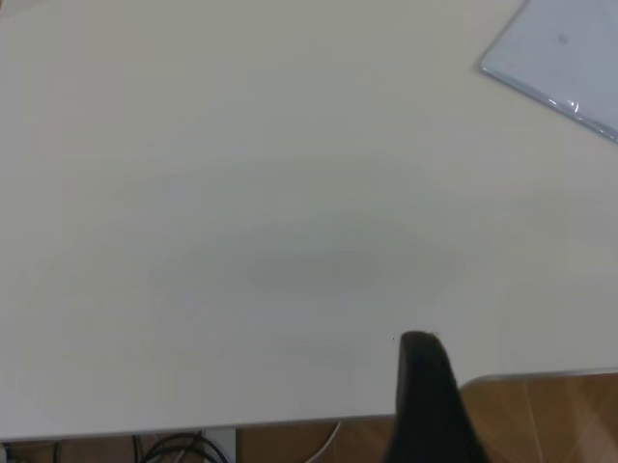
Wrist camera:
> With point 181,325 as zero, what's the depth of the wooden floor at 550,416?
Around 27.8 in, I think.
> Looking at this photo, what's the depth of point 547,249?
Roughly 19.6 in.
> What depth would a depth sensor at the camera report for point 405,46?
The camera is 23.4 in from point 405,46.
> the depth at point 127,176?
The depth is 20.8 in.
